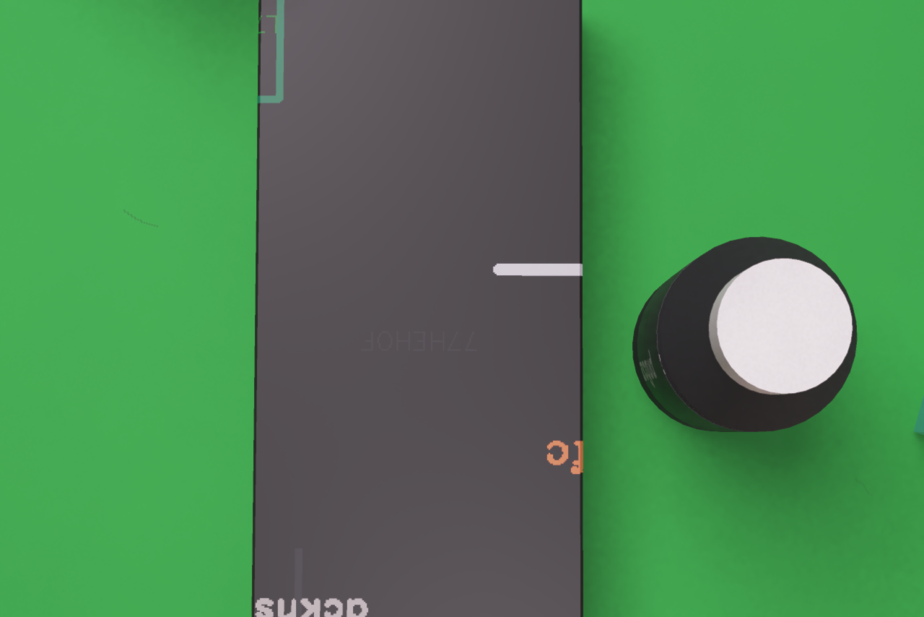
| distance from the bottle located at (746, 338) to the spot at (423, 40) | 0.130 meters |
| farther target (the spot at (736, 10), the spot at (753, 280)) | the spot at (736, 10) |
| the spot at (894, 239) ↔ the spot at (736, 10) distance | 0.079 meters |
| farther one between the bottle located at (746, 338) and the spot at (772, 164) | the spot at (772, 164) |
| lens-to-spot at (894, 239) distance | 0.489 meters |
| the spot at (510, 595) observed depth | 0.446 meters |
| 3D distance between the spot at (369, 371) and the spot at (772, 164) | 0.133 meters |
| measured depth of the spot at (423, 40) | 0.456 meters |
